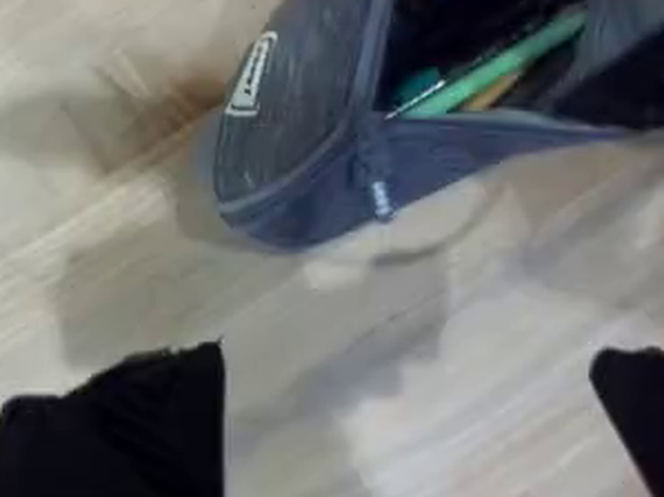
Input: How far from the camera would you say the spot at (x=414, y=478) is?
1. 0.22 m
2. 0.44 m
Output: 2
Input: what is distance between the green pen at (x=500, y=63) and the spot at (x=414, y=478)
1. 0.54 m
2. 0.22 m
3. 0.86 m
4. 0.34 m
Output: 2
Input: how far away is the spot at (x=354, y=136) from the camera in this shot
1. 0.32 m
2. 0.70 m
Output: 1
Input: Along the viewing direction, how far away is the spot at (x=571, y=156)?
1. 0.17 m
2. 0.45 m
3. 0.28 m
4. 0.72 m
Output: 2
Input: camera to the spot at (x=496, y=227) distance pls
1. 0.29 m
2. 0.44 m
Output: 2
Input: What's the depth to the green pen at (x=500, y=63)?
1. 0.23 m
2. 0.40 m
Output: 2
